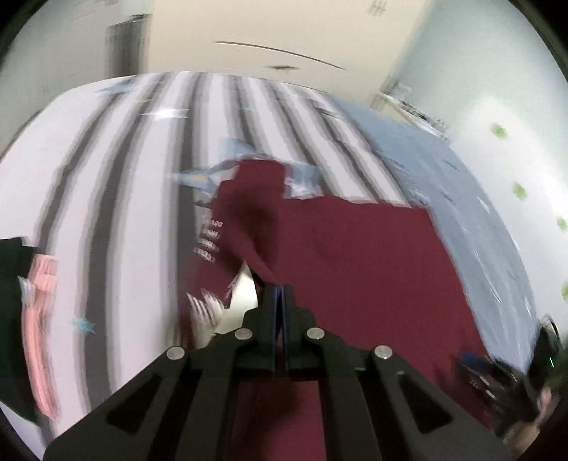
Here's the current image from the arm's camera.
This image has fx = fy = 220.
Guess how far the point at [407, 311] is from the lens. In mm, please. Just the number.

225

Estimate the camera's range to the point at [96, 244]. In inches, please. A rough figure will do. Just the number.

6

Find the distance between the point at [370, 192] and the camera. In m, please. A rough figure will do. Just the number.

0.33

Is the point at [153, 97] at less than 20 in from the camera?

Yes.

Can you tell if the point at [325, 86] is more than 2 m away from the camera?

No.

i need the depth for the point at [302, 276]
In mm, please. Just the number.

213

